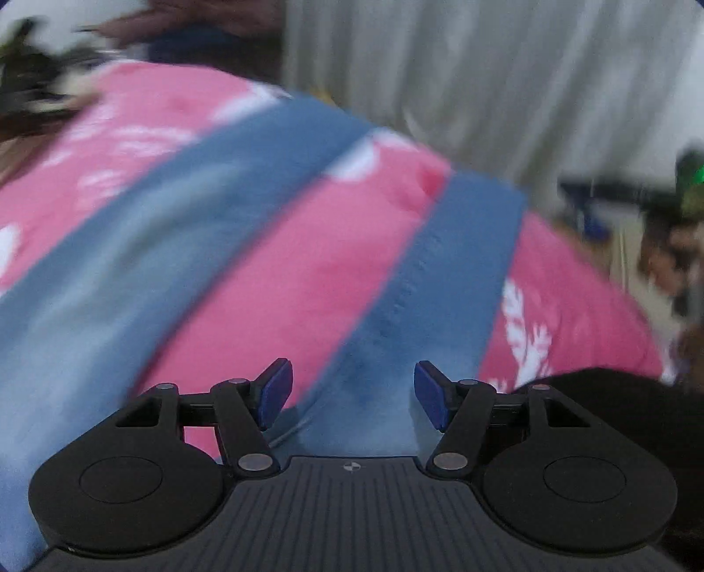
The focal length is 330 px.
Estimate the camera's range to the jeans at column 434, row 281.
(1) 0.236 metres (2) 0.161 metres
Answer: 1
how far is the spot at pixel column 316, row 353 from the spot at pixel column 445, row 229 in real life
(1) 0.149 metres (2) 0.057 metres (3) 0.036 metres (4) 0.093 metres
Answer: 1
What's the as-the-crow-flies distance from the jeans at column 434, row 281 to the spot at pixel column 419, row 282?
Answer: 0.011 metres.
